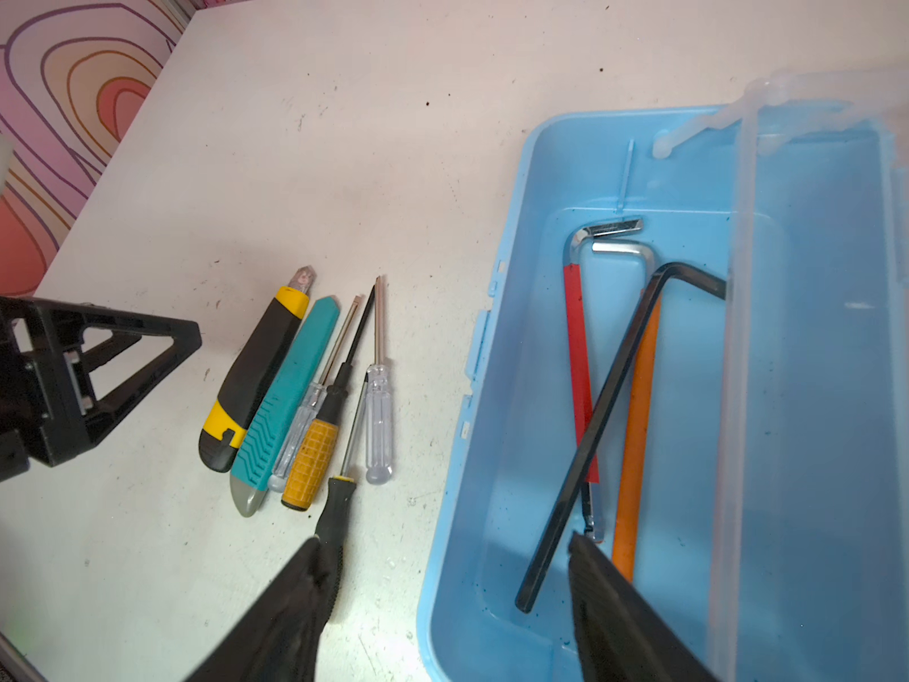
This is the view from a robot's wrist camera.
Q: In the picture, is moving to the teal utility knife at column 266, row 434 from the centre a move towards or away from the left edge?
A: Towards.
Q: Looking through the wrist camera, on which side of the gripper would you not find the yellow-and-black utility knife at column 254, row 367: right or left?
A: Right.
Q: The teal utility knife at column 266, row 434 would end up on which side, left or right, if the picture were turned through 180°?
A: Right.
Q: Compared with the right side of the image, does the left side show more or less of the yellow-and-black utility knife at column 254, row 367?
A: More.
